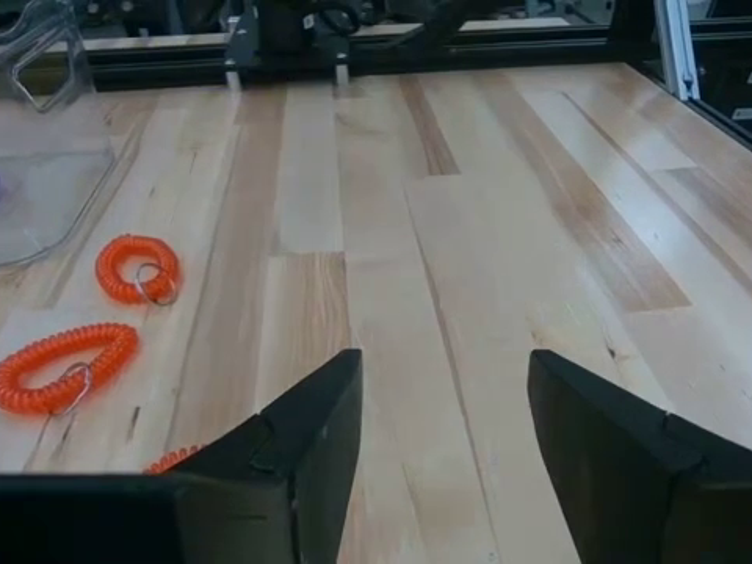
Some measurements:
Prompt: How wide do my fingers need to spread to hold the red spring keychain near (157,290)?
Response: around 4.6 cm

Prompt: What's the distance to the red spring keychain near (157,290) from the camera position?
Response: around 26.9 cm

